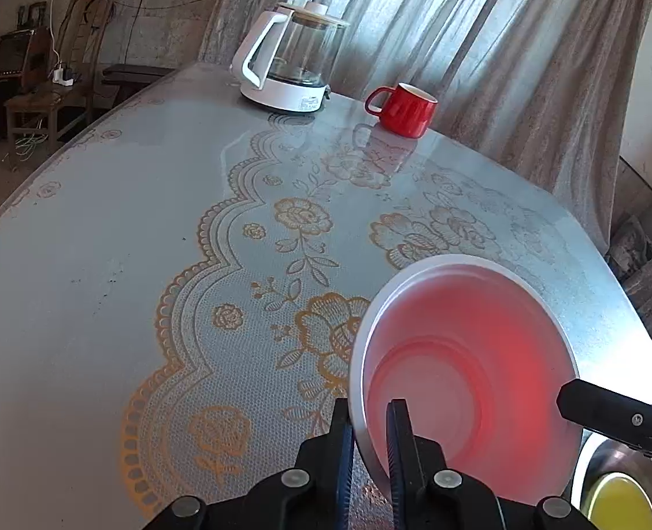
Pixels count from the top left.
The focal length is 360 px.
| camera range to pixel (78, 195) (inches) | 10.2 |
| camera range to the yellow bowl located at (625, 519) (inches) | 4.8 |
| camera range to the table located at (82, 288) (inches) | 7.9 |
